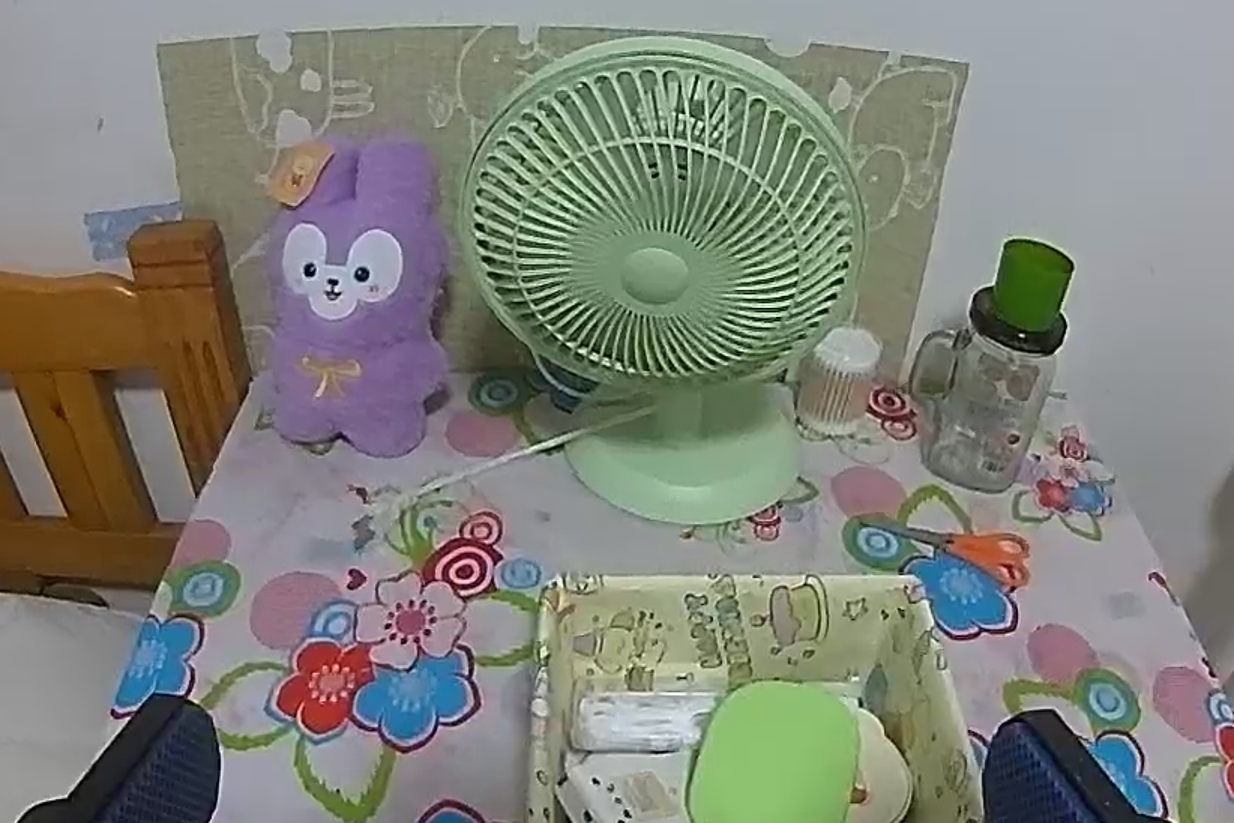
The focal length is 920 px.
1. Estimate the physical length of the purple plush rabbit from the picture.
About 22.2 cm, I think.
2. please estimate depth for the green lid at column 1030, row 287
It's 56.2 cm away.
